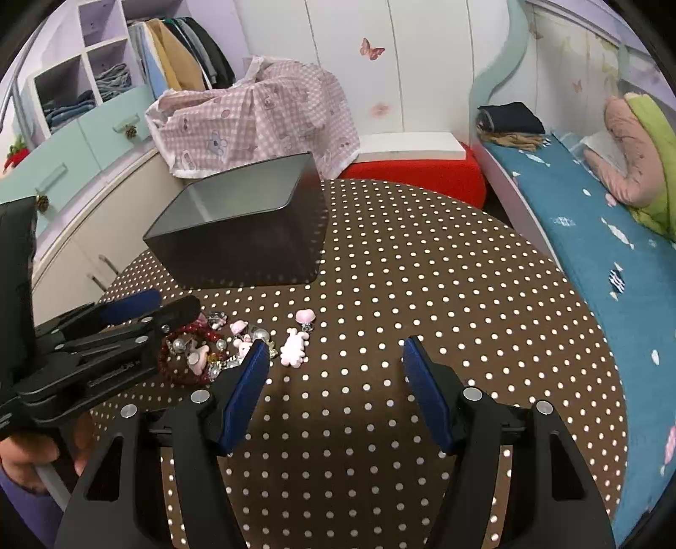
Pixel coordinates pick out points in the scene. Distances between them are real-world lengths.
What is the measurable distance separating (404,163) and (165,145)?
99.4 cm

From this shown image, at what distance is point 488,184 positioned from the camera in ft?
3.637

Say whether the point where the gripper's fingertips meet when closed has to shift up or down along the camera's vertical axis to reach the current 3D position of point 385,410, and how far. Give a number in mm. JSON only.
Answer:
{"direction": "down", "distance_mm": 33}

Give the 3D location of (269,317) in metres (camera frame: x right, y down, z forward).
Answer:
(-0.047, 0.027, 0.185)

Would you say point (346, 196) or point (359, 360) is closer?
point (359, 360)

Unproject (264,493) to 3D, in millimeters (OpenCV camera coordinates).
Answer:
(-38, 116, 104)

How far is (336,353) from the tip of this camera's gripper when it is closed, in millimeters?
28

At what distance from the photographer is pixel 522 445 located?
52mm

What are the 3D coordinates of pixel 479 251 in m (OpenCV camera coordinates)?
(0.117, -0.023, 0.184)

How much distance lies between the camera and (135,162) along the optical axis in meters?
0.681

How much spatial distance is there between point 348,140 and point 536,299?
1.162 meters

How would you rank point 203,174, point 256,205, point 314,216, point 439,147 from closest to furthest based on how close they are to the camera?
point 314,216
point 256,205
point 203,174
point 439,147

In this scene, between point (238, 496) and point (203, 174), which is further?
point (203, 174)

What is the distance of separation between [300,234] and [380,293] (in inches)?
2.67

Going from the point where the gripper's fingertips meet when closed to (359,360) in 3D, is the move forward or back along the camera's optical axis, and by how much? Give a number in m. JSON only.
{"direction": "forward", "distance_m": 0.021}

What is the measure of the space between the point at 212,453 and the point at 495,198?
1.624m

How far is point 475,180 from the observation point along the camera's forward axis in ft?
3.390

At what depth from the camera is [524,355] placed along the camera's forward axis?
0.124 meters

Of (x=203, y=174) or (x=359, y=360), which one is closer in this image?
(x=359, y=360)

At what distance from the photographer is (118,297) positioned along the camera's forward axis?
0.252 meters

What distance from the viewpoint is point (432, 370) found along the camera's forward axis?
8.8 centimetres

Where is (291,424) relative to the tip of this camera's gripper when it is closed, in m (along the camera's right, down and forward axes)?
(-0.025, 0.045, 0.002)

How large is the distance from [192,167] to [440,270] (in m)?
0.903

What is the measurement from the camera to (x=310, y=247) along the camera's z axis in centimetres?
18.7

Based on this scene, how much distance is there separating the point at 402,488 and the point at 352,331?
0.331ft

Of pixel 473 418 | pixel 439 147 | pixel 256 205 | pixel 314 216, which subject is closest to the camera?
pixel 473 418

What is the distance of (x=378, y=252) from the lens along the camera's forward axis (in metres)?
0.206
